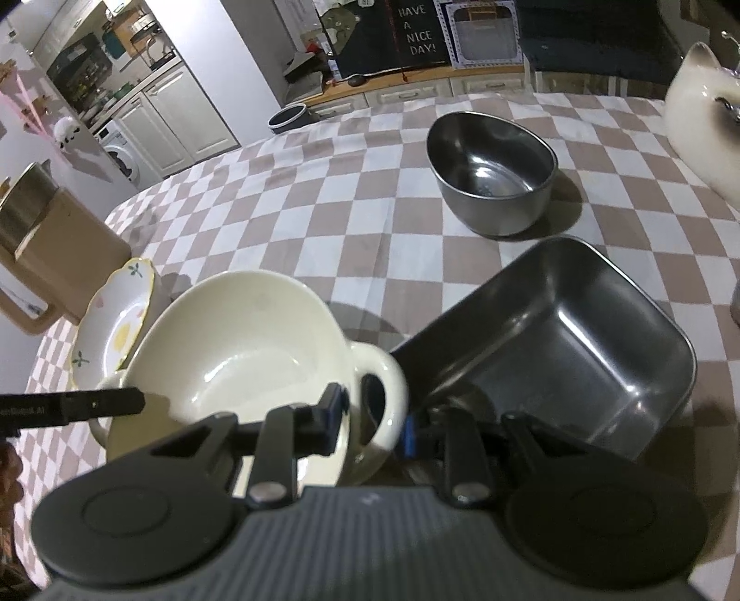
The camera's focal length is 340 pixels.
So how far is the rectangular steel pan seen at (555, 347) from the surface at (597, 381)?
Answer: 3.2 centimetres or so.
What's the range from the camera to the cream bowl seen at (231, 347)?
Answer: Close to 20.6 centimetres.
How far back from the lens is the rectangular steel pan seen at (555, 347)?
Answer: Estimated at 17.3 centimetres.
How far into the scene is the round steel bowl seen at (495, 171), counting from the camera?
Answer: I'd estimate 24.8 centimetres.
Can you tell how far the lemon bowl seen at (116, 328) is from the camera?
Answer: Roughly 30.8 centimetres.
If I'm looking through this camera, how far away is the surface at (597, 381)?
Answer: Close to 15.5 centimetres.
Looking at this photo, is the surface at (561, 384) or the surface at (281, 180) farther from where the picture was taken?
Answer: My answer is the surface at (281, 180).
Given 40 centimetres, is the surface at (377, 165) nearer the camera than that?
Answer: Yes.
